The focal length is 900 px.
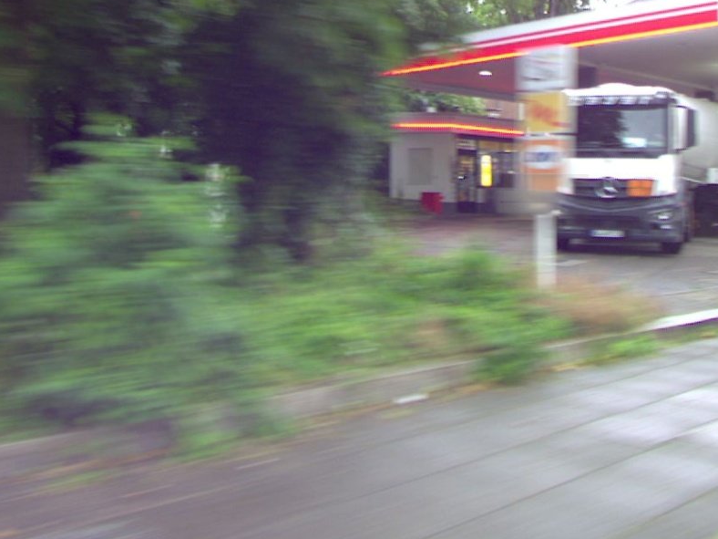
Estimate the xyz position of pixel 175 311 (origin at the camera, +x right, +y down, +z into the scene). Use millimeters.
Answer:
(-1379, 293, 6882)

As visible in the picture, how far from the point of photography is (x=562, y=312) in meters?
7.12

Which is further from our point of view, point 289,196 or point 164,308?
point 289,196

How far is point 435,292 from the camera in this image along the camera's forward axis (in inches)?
291

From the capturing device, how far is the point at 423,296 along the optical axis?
723 centimetres

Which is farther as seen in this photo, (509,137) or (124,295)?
(509,137)

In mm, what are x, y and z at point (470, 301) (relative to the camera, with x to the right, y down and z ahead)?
(830, 221, 6747)

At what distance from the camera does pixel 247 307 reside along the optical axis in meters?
6.90

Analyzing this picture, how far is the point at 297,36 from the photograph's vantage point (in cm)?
758

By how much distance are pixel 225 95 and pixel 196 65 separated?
0.92 metres

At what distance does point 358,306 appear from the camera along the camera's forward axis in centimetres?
682

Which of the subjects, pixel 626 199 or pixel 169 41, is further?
pixel 626 199

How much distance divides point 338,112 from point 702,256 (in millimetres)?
9828

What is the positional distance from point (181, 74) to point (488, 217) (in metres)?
4.70

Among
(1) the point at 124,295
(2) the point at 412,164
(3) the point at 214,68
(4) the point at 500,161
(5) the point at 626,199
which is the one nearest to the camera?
(1) the point at 124,295

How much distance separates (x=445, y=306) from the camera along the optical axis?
681 centimetres

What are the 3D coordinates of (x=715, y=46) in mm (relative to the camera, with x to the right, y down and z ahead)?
(9512, -5708, 23577)

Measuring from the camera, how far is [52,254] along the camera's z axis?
4507 millimetres

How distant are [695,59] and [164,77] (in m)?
19.7

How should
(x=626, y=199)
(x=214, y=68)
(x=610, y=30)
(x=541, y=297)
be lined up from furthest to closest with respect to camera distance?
1. (x=610, y=30)
2. (x=626, y=199)
3. (x=214, y=68)
4. (x=541, y=297)

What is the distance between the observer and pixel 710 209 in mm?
21520

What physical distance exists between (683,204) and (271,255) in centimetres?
990

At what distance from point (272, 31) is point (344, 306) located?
2038 mm
